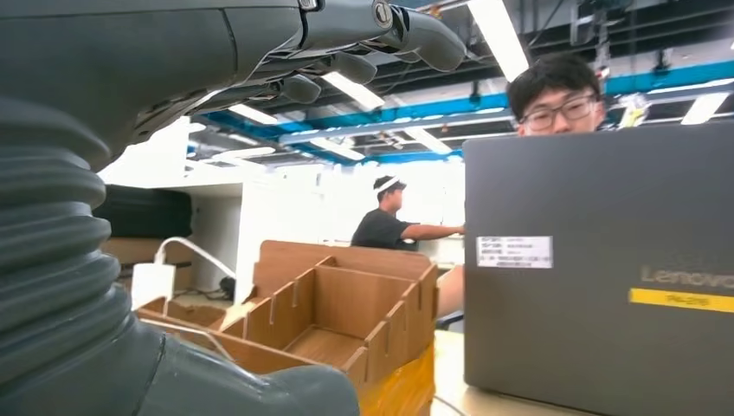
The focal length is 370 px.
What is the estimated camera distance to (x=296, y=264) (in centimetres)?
35.0

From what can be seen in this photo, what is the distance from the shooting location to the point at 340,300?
0.980 ft
